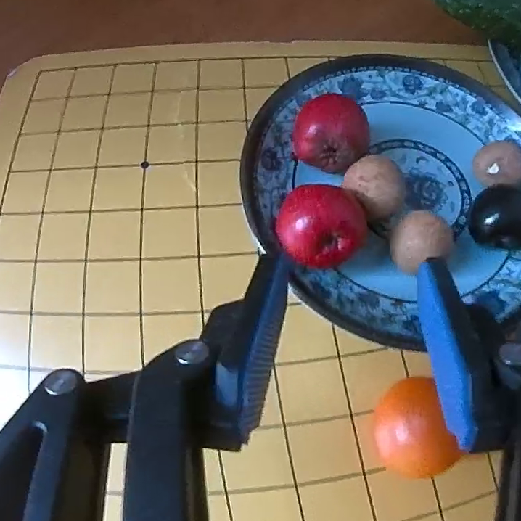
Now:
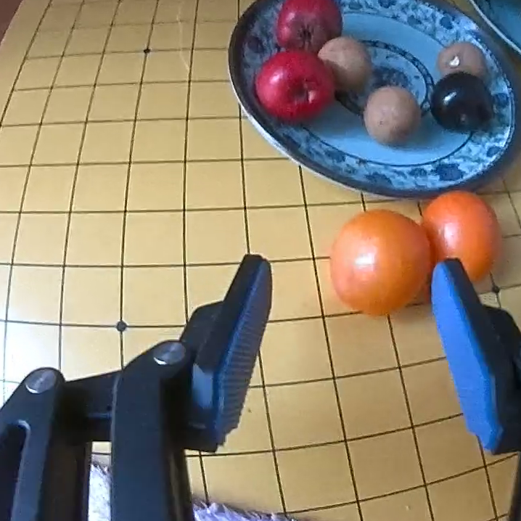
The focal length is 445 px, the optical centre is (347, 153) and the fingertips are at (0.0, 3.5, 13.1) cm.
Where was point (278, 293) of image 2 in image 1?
[312, 451]
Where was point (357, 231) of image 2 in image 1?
[398, 404]
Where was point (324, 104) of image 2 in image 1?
[356, 248]
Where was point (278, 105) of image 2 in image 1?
[304, 256]
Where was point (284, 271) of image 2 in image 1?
[318, 430]
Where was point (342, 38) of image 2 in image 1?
[372, 160]
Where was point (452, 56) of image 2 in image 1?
[490, 161]
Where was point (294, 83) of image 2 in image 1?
[322, 232]
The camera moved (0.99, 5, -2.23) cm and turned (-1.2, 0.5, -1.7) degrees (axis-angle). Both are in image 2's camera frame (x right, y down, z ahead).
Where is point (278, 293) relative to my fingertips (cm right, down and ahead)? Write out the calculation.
Same point in image 1: (312, 451)
Lens distortion: too large to triangulate
Depth: about 15.0 cm
Right of the camera: about -2.4 cm
Down from the camera: about 4.9 cm
From the fingertips = (right, down, depth) - fingertips = (-2.4, 4.9, 15.0) - (0.0, 3.5, 13.1) = (-2.4, 1.4, 1.9) cm
Between the fingers? no
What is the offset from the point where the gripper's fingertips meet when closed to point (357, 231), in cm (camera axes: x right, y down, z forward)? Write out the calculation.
Same point in image 1: (398, 404)
Lens distortion: too large to triangulate
Depth: about 14.0 cm
Right of the camera = (x - centre x) * depth / focal length = (357 - 347) * 14.0 / 445 = 0.3 cm
Down from the camera = (y - centre y) * depth / focal length = (231 - 153) * 14.0 / 445 = 2.5 cm
From the fingertips = (right, down, depth) - fingertips = (0.3, 2.5, 14.0) - (0.0, 3.5, 13.1) = (0.3, -1.0, 0.9) cm
Between the fingers? maybe
